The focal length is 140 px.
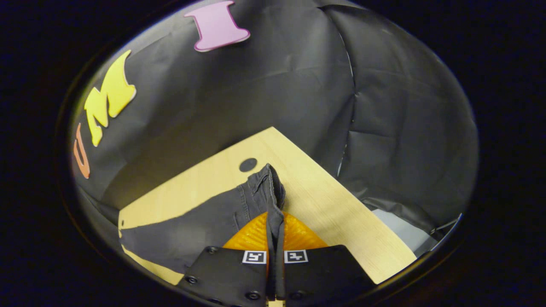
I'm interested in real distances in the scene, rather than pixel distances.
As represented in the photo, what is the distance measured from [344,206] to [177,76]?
50.6cm

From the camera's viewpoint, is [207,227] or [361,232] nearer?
[361,232]

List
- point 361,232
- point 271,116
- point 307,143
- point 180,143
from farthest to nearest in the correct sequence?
point 307,143
point 271,116
point 180,143
point 361,232

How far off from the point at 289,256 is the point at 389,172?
77.6 cm

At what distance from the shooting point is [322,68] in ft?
1.179

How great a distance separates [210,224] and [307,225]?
7.34 inches

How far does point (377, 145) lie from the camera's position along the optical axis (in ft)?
1.700

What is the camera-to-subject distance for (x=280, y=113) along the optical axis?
459 mm

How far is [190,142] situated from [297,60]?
47.0cm

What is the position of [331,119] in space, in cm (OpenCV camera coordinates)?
(22.1, -16.6, 48.1)

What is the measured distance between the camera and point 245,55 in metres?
0.285

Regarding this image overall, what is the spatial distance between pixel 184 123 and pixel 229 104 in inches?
6.10

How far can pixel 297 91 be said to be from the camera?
1.350 feet

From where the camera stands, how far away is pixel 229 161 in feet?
1.267

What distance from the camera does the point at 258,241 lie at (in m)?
0.084

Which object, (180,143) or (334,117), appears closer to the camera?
(180,143)

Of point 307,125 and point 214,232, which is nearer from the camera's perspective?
point 214,232

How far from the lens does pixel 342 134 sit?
1.904ft

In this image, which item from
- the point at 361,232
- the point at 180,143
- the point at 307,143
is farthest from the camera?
the point at 307,143

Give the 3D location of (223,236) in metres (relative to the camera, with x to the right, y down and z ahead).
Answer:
(-0.091, 0.160, 0.193)

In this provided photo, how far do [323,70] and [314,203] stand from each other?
470mm

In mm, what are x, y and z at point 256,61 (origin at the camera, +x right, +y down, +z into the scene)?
(-53, -325, 313)

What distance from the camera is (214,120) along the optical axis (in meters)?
0.387
